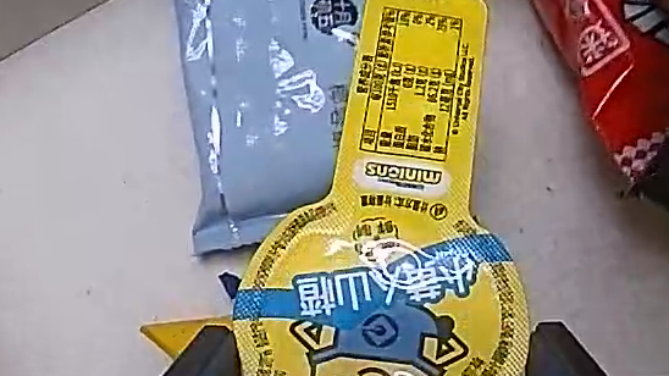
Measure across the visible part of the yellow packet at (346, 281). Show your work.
Physical span: about 4.9 cm
Edge pixels: (244, 280), (522, 285)
Span in pixels = sqrt((522 - 244)^2 + (285 - 280)^2) = 278 px
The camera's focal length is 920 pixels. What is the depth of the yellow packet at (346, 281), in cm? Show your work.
Distance from the camera = focal length * physical span / span in pixels = 920 * 4.9 / 278 = 16.2 cm
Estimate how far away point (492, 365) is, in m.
0.15
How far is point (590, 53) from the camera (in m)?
0.22
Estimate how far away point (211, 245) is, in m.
0.23
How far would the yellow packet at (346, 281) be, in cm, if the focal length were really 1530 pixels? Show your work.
Distance from the camera = focal length * physical span / span in pixels = 1530 * 4.9 / 278 = 27.0 cm
